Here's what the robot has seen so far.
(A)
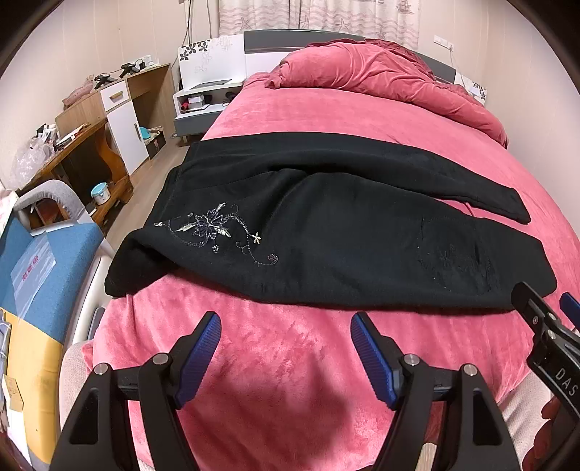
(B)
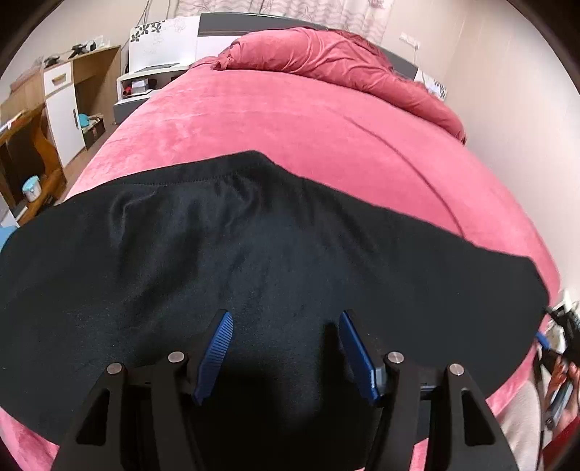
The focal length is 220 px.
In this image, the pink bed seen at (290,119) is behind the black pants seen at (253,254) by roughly 208 millimetres.
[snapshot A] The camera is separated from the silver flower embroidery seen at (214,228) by 248 millimetres.
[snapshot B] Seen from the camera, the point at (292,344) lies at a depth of 128 millimetres.
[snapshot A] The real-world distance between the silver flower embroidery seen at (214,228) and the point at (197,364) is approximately 192 millimetres.
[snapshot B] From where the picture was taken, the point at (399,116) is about 700 millimetres away.
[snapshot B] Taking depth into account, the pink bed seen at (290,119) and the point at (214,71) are 653 millimetres apart.
